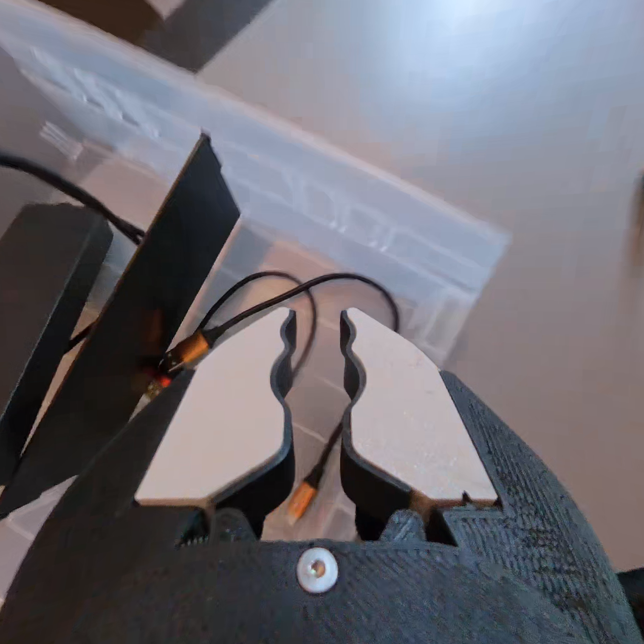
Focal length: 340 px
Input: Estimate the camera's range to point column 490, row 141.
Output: 23.5 centimetres.
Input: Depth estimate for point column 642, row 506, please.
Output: 20.8 centimetres.
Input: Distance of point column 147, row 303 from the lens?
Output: 17.9 centimetres.
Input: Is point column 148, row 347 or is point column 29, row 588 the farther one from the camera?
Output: Point column 148, row 347.
